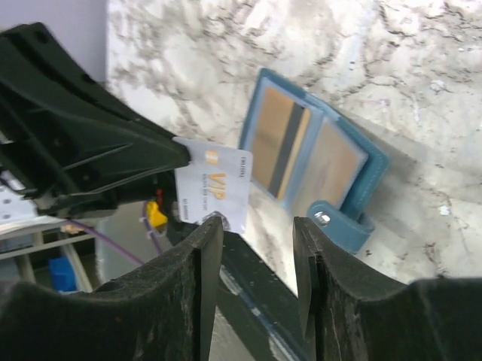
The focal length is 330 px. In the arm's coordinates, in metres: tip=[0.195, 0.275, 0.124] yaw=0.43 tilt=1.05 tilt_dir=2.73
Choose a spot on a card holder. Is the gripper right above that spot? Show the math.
Card holder: pixel (336, 214)
Going straight down, the gripper lands at: (360, 196)
Error right in the picture ≈ -0.004 m
Error up in the picture ≈ -0.008 m
Picture right, in the arm's axes = (cos(yaw), sin(yaw)) = (cos(0.43), sin(0.43)) = (0.909, 0.417)
Picture up, in the arm's axes = (-sin(yaw), cos(yaw)) = (-0.417, 0.909)
Move = error right × picture right + error up × picture up = -0.004 × (0.909, 0.417) + (-0.008) × (-0.417, 0.909) = (0.000, -0.009) m
Target = tip + move = (0.195, 0.275) + (0.000, -0.009) = (0.195, 0.266) m
Distance to move = √(0.000² + (-0.009)²) = 0.009 m
Lined up (within 0.02 m)? 0.009 < 0.02, so yes
